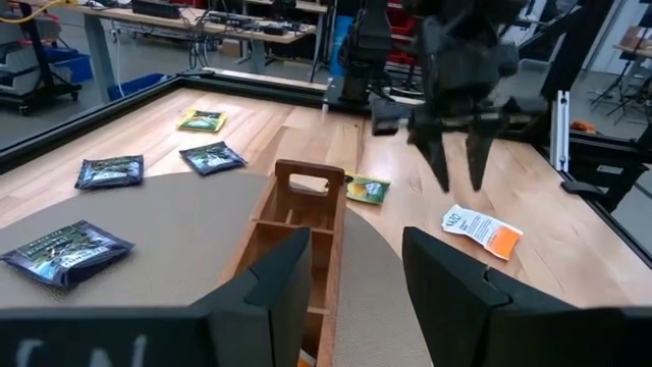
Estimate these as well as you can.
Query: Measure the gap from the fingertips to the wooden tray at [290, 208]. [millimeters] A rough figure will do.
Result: 244mm
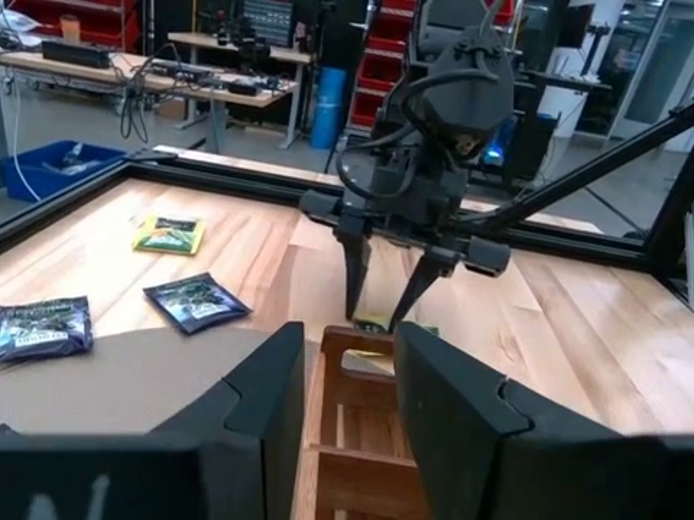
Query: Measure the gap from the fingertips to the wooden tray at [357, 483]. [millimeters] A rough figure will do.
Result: 148mm
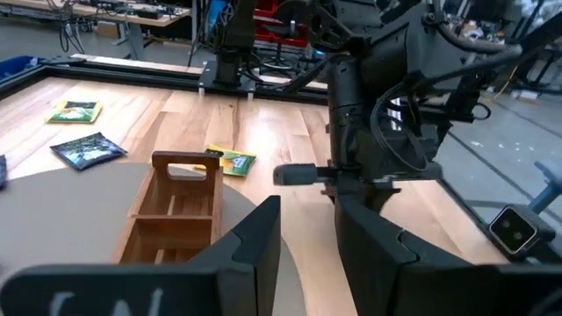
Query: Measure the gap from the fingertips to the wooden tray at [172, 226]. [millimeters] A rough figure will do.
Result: 180mm
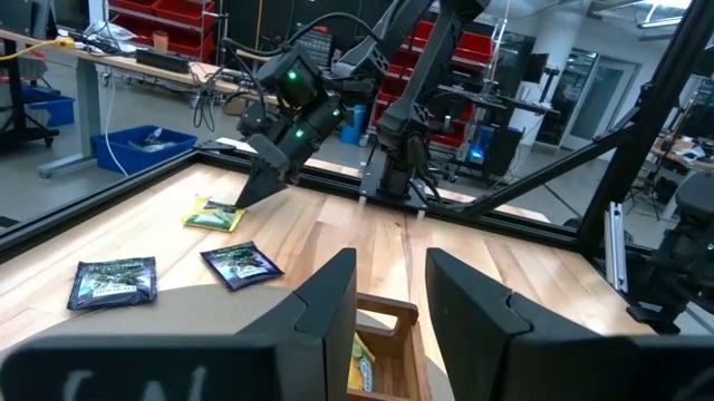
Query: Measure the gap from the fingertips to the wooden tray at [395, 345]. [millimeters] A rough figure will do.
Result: 218mm
